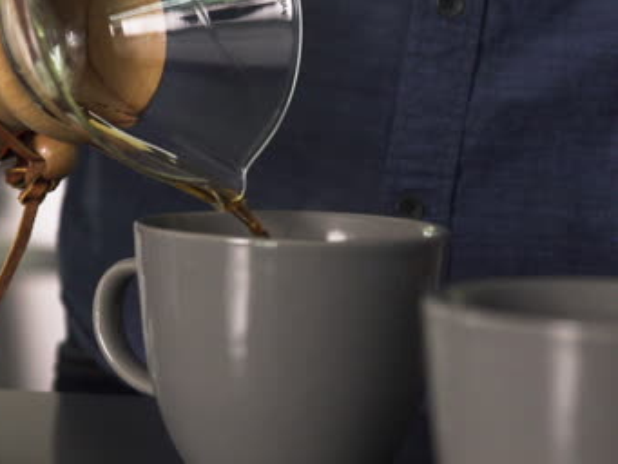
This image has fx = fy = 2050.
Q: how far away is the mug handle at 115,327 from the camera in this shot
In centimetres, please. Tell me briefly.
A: Depth: 68.9 centimetres.
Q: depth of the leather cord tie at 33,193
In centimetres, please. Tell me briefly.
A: It's roughly 70.9 centimetres from the lens.
